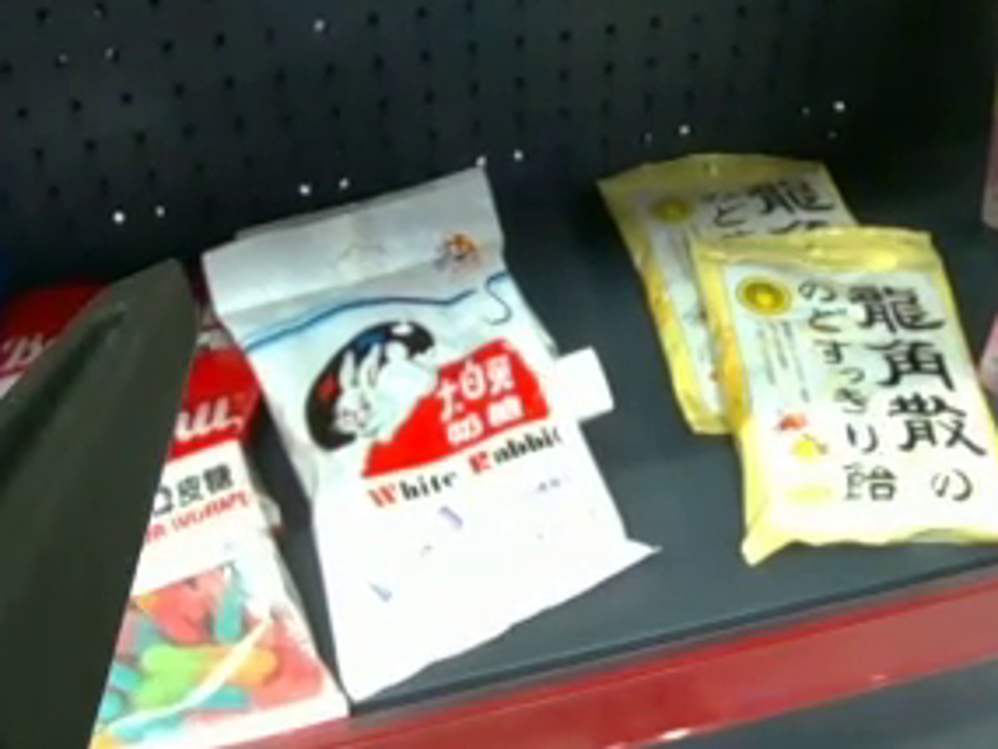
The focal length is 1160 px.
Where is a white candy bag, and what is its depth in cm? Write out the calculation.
Location: (369, 306)
Opposite edges: (319, 217), (502, 630)
Size in the image = sqrt((502 - 319)^2 + (630 - 217)^2) = 452 px
Physical size: about 20.7 cm
Distance from the camera = focal length * physical size / size in the image = 1160 * 20.7 / 452 = 53.1 cm
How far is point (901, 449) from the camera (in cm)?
51.2
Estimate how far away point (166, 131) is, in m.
0.559
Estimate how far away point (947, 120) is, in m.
0.672
